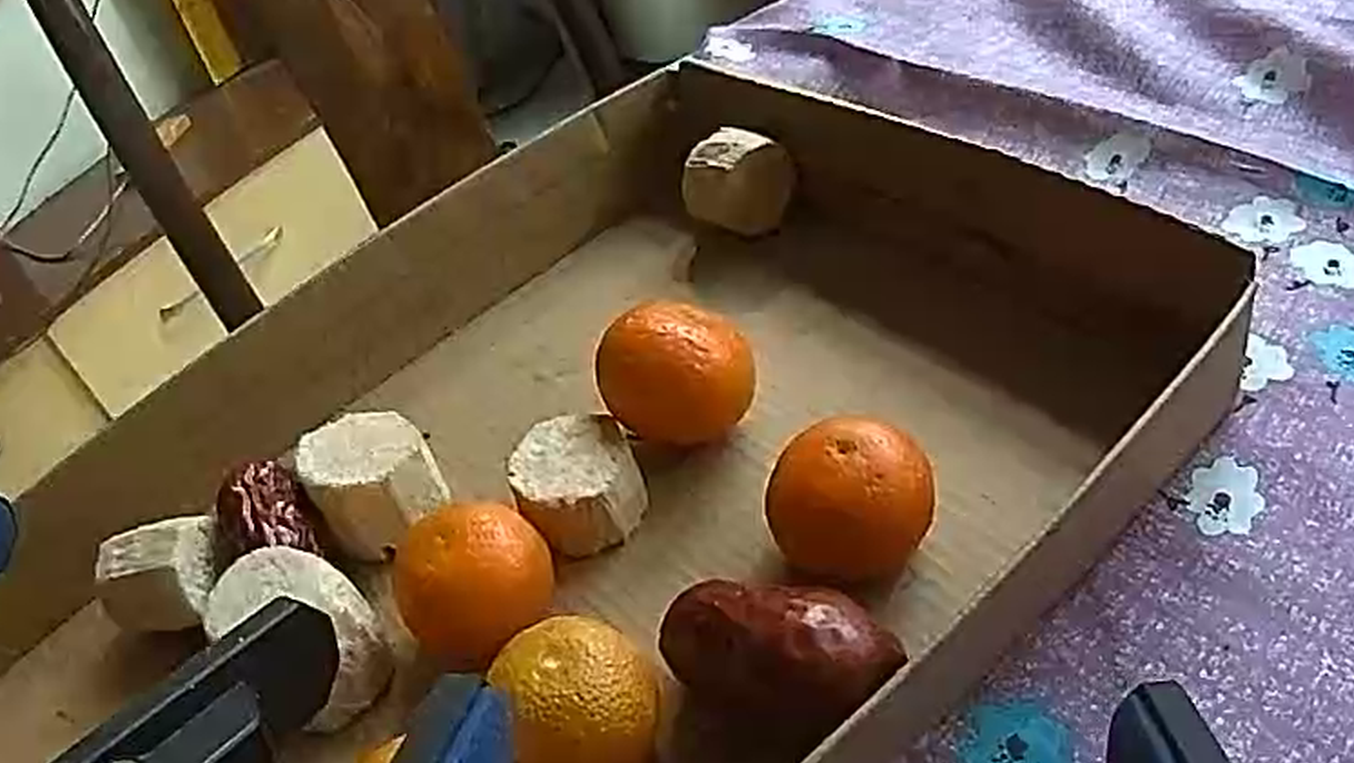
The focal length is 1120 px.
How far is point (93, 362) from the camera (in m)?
1.466
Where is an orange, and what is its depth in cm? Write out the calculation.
Location: (846, 498)
Edge pixels: (766, 498), (933, 498)
Span in the image = 933 - 766 = 167 px
Actual span: about 3.3 cm
Distance from the camera = focal length * actual span / span in the image = 1120 * 3.3 / 167 = 22.1 cm
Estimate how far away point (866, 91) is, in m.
0.370
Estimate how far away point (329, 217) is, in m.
1.661
